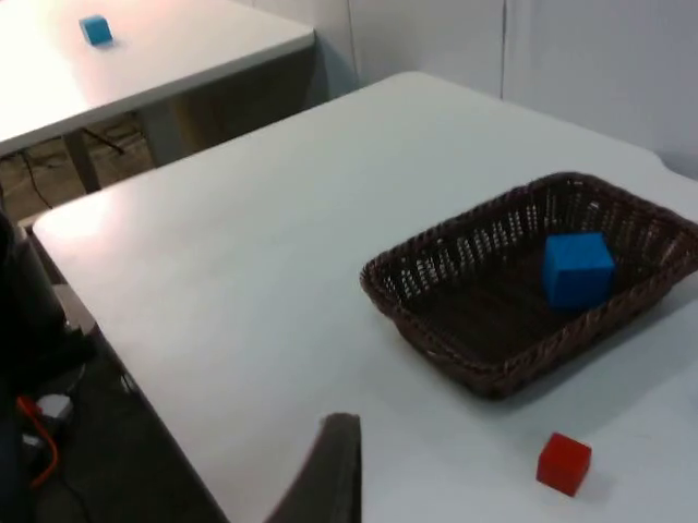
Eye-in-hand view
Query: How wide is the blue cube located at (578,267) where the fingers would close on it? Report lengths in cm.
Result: The blue cube located at (578,267): about 6.4 centimetres.
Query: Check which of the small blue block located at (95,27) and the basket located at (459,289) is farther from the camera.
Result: I think the small blue block.
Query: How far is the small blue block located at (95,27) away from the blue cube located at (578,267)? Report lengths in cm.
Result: 126.6 centimetres
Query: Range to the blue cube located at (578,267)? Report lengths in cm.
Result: About 60.1 centimetres from the camera.
